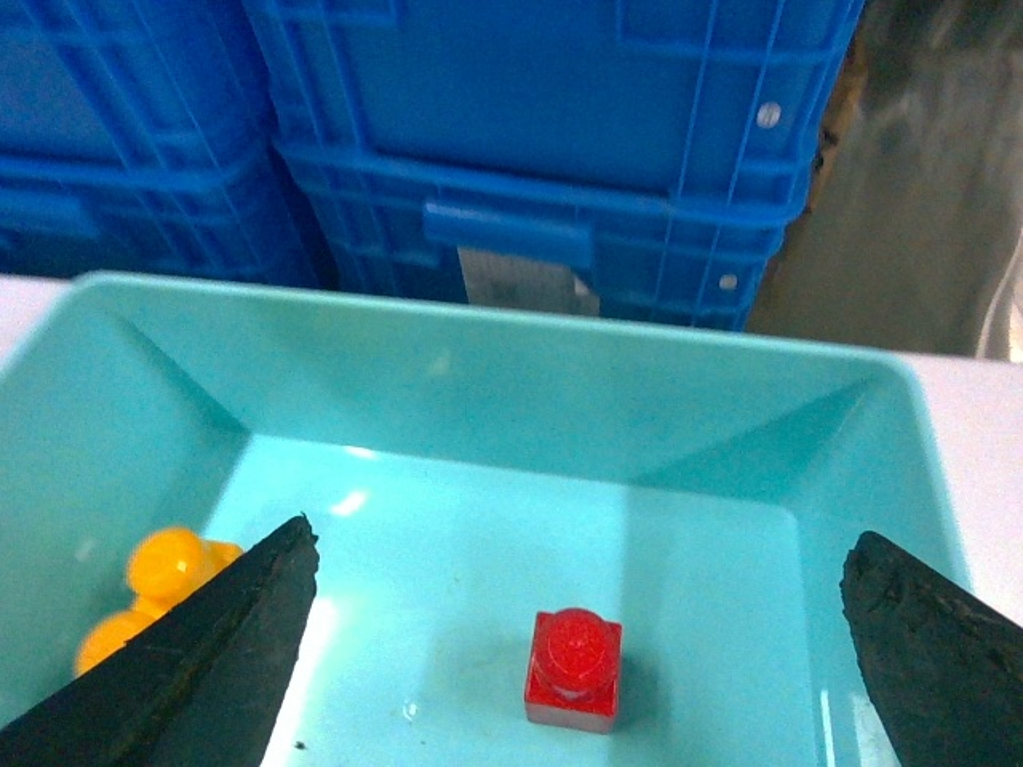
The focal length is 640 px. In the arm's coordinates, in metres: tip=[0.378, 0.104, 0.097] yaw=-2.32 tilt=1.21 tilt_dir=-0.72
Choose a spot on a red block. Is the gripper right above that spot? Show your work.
Red block: at (574, 668)
Going straight down, the gripper lands at: (575, 759)
Gap right in the picture ≈ 0.001 m
Gap up in the picture ≈ 0.017 m
Picture right, in the arm's axes = (cos(yaw), sin(yaw)) = (cos(-2.32), sin(-2.32)) = (-0.681, -0.732)
Picture up, in the arm's axes = (-sin(yaw), cos(yaw)) = (0.732, -0.681)
Move = gap right × picture right + gap up × picture up = 0.001 × (-0.681, -0.732) + 0.017 × (0.732, -0.681) = (0.012, -0.012) m
Target = tip + move = (0.378, 0.104) + (0.012, -0.012) = (0.390, 0.092) m
Length of the move = √(0.012² + (-0.012)²) = 0.017 m
Lined up (within 0.02 m)? 0.017 < 0.02, so yes
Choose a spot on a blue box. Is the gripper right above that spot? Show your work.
Blue box: at (560, 112)
Going straight down, the gripper lands at: (575, 759)
Gap right in the picture ≈ 0.002 m
Gap up in the picture ≈ 0.284 m
Picture right, in the arm's axes = (cos(yaw), sin(yaw)) = (cos(-2.32), sin(-2.32)) = (-0.681, -0.732)
Picture up, in the arm's axes = (-sin(yaw), cos(yaw)) = (0.732, -0.681)
Move = gap right × picture right + gap up × picture up = 0.002 × (-0.681, -0.732) + 0.284 × (0.732, -0.681) = (0.207, -0.195) m
Target = tip + move = (0.378, 0.104) + (0.207, -0.195) = (0.585, -0.091) m
Length of the move = √(0.207² + (-0.195)²) = 0.284 m
Lined up (within 0.02 m)? 0.284 ≥ 0.02, so no
